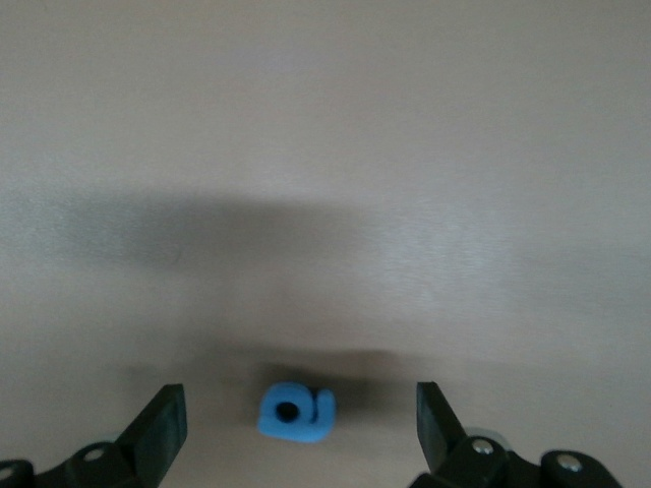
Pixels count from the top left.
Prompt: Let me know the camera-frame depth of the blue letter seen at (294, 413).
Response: 0.17 metres

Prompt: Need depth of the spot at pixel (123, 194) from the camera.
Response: 0.18 metres

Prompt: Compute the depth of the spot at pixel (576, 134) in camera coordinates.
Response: 0.18 metres

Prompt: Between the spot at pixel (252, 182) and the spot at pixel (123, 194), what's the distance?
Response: 0.06 metres

